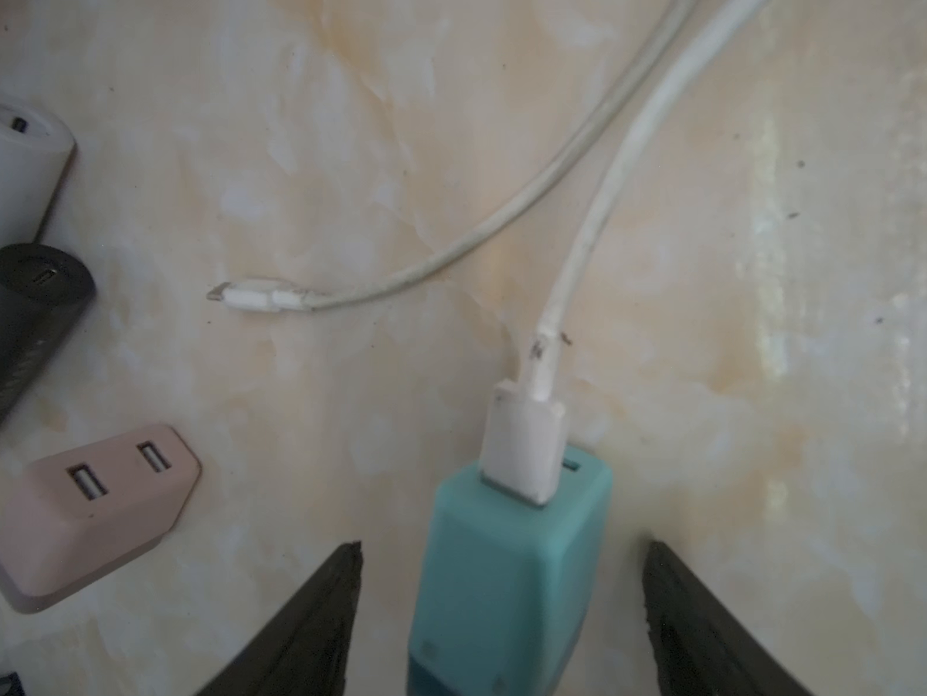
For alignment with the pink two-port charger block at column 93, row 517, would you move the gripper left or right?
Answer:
Left
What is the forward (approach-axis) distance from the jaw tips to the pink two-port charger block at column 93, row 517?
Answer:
0.024m
